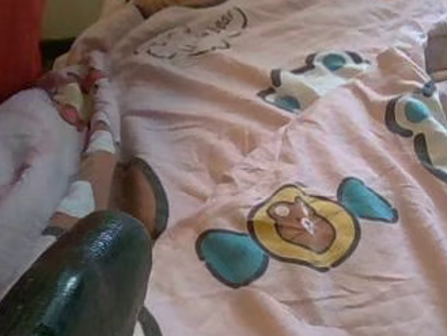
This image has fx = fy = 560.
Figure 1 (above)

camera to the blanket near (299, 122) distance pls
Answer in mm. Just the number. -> 487
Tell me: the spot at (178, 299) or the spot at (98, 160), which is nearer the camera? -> spot at (178, 299)
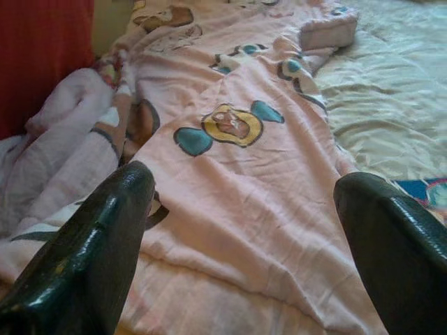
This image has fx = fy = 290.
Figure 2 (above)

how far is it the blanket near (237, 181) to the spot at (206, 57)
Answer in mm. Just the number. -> 376
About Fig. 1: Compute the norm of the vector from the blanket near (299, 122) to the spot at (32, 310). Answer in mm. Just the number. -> 433
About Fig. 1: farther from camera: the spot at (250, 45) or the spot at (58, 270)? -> spot at (250, 45)
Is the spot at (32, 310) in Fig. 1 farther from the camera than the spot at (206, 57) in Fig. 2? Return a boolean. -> false
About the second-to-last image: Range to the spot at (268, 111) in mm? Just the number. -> 550
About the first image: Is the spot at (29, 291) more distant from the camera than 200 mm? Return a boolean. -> false
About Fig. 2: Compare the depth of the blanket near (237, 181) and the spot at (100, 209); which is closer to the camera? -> spot at (100, 209)
